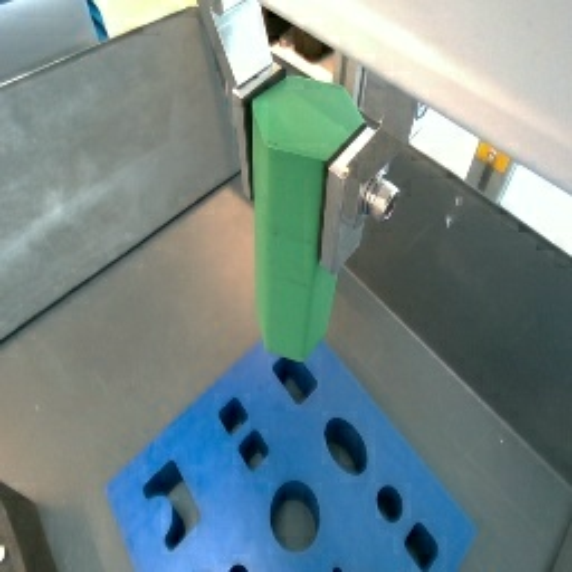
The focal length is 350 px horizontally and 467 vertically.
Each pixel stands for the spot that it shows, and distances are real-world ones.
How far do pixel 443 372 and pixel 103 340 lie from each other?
428 mm

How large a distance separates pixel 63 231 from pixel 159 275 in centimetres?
13.1

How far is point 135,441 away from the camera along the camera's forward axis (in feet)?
1.260

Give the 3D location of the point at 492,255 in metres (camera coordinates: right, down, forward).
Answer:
(0.208, -0.022, 0.338)

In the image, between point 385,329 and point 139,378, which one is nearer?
point 139,378

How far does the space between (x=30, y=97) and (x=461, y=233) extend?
0.501 metres

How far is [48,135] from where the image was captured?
0.430 metres

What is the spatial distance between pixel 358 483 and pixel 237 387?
13.7 centimetres

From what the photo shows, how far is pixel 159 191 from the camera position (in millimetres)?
531

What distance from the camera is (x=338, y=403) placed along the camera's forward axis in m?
0.355

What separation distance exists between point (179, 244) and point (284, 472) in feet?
1.025

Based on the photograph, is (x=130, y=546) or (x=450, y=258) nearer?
(x=130, y=546)

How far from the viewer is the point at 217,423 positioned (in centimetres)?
34.5

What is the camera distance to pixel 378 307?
1.545 feet

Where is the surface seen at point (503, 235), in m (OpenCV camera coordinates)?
(0.210, -0.035, 0.324)

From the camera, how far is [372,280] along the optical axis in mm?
476

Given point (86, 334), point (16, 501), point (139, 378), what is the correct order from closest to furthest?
point (16, 501), point (139, 378), point (86, 334)

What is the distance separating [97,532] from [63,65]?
401 mm

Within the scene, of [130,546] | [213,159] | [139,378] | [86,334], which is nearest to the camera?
[130,546]

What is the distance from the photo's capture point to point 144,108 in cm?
49.3

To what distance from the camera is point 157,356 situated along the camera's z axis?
43.5 centimetres

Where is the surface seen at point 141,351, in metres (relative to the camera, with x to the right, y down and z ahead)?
(-0.174, 0.063, 0.438)

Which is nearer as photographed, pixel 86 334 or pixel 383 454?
pixel 383 454
